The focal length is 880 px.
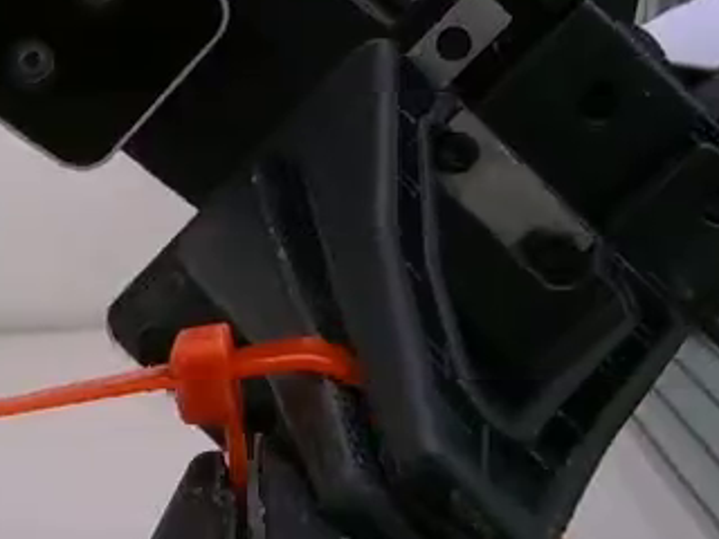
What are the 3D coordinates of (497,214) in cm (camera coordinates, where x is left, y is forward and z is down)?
(-2.0, 13.5, -0.8)

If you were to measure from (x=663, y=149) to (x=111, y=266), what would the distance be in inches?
34.00

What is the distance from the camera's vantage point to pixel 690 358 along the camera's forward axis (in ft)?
2.757

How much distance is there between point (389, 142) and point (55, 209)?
2.861ft

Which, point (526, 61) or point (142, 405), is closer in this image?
point (526, 61)

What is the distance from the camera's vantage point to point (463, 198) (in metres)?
0.134

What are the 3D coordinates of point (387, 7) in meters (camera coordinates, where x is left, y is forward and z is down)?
(-0.006, 0.184, -0.055)

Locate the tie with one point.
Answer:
(203,378)

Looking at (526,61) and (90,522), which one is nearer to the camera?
(526,61)

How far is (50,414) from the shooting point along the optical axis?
808 millimetres

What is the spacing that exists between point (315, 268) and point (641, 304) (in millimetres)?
55

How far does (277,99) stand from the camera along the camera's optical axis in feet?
0.522

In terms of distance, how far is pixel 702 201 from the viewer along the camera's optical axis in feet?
0.463

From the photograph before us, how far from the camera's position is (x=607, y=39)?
14.5 cm

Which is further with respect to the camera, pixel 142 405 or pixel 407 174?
pixel 142 405

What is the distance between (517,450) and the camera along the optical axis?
0.087 meters

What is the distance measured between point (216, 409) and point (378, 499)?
0.020 metres

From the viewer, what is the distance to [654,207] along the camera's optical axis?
0.141m
